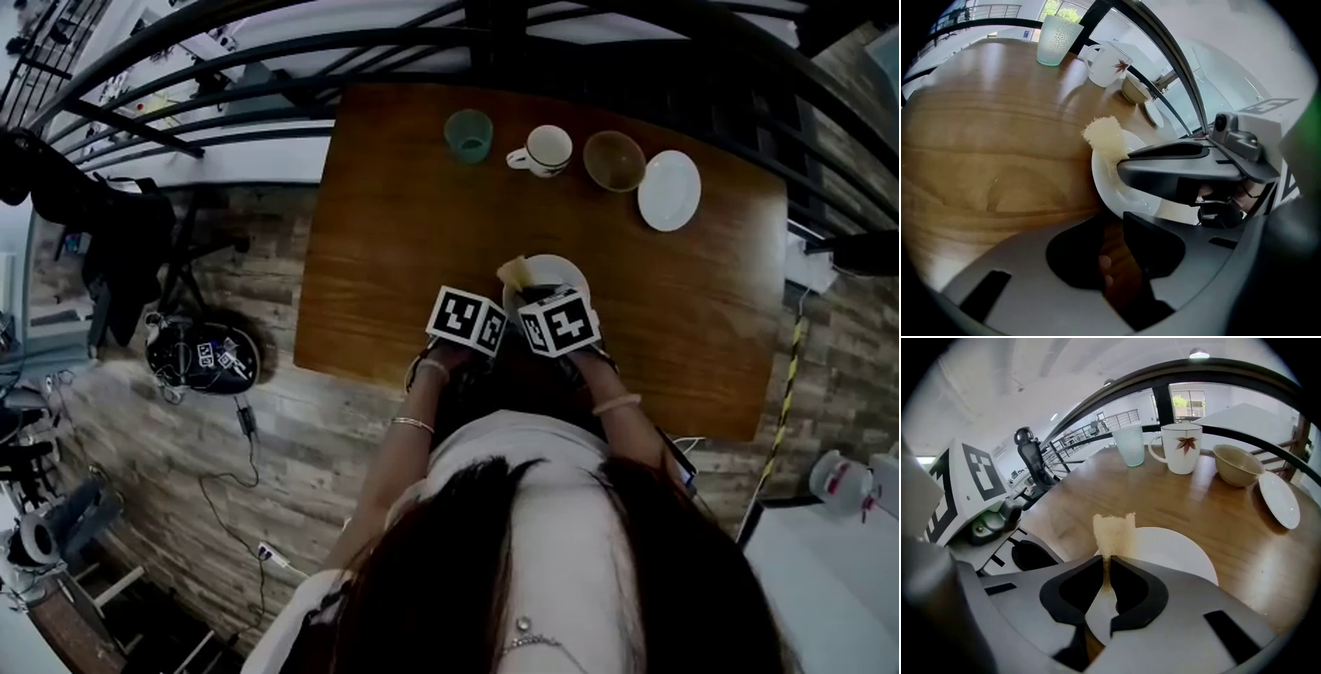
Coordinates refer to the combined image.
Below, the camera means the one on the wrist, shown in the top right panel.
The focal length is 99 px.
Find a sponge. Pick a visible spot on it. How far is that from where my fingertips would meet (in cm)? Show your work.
Where the fingertips would meet: at (1119, 213), depth: about 11.0 cm
Sponge: at (1105, 137), depth: about 9.4 cm
Ahead = object depth - fingertip depth = 9.4 - 11.0 = -1.6 cm
Right of the fingertips: about -1.5 cm
Down from the fingertips: about -8.3 cm
Total distance = sqrt(ahead^2 + right^2 + down^2) = sqrt((-1.6)^2 + (-1.5)^2 + (-8.3)^2) = 8.6 cm
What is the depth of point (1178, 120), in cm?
74.6
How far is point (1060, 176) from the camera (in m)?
0.096
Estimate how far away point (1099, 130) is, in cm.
9.3
